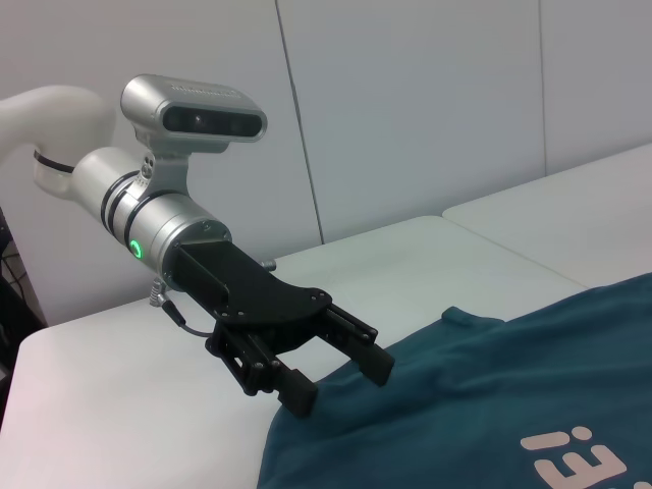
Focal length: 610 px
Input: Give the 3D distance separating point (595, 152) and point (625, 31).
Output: About 18.9 centimetres.
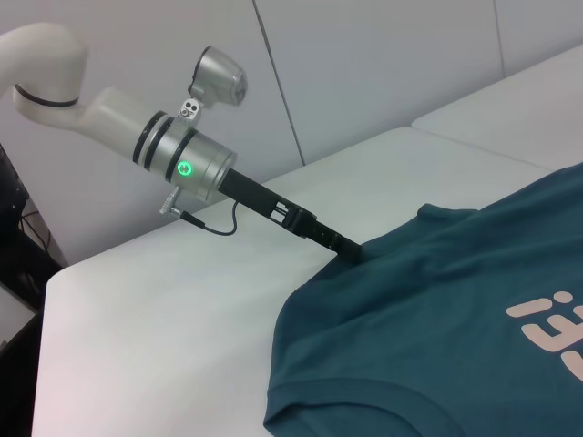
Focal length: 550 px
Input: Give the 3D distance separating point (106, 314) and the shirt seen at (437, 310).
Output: About 37.7 centimetres.
